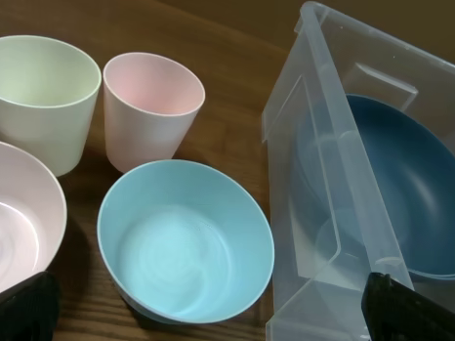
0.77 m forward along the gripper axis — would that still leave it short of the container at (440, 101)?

nope

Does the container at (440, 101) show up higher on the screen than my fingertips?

yep

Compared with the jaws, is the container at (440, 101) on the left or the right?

right

